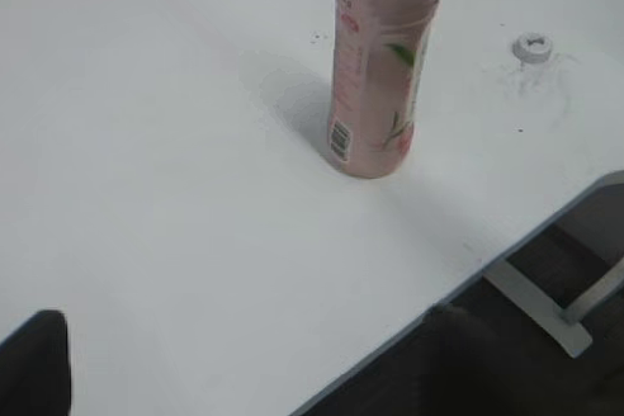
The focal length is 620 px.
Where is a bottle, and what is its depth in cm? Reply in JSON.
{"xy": [382, 39], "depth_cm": 37.6}
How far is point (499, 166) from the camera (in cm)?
47.2
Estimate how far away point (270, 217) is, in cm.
44.9
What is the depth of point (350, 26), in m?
0.383
